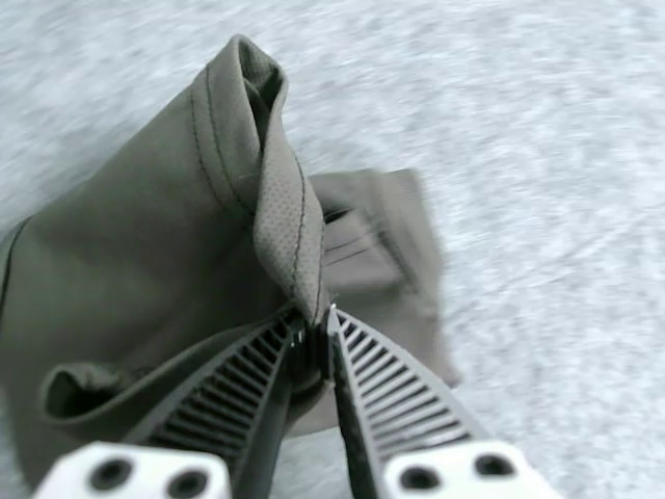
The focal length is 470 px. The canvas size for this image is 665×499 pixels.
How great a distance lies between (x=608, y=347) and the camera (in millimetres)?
223

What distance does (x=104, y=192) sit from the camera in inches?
6.30

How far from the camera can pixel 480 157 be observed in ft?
0.735

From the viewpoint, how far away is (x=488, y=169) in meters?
0.224

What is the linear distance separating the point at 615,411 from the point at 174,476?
0.728ft

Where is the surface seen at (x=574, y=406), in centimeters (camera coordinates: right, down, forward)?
(11.4, 7.3, 21.6)

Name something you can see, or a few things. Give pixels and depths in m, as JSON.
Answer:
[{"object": "crumpled olive-green shirt", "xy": [157, 238], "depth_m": 0.158}]

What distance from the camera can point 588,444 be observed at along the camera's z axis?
0.215 metres

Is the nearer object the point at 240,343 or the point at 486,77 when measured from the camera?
the point at 240,343

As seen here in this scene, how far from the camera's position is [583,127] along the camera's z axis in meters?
0.237

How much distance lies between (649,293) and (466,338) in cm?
10.0

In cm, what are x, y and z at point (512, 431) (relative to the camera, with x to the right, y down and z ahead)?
(8.3, 8.2, 20.9)

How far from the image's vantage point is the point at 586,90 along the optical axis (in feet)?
0.786

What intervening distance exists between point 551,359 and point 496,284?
0.042 m

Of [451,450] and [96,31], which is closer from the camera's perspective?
[451,450]

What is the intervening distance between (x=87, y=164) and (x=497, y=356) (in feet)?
0.636

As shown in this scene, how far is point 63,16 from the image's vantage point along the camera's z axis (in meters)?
0.200

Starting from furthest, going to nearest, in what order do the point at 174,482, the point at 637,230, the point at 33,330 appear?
the point at 637,230 > the point at 33,330 > the point at 174,482
